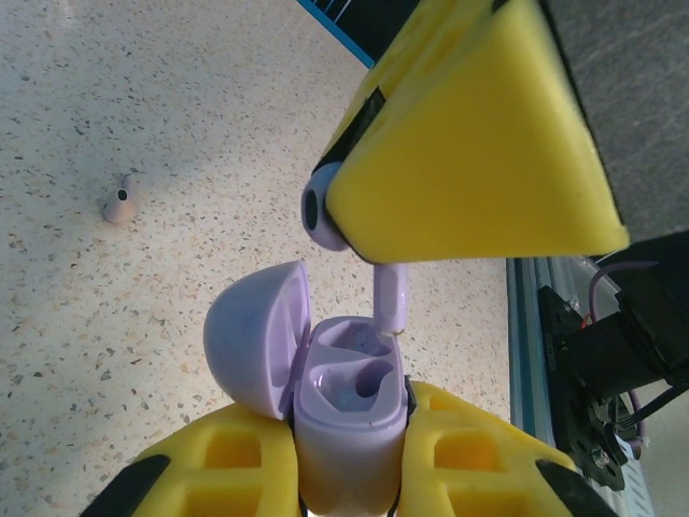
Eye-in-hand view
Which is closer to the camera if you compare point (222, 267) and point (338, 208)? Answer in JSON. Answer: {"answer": "point (338, 208)"}
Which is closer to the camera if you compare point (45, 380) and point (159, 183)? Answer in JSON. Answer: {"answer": "point (45, 380)"}
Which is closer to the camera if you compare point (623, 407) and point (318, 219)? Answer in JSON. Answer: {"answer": "point (318, 219)"}
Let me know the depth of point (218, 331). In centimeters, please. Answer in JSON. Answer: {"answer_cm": 7.1}
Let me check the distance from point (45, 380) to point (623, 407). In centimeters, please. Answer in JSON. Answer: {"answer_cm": 47.0}
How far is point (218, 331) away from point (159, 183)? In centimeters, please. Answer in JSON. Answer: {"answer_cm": 18.0}
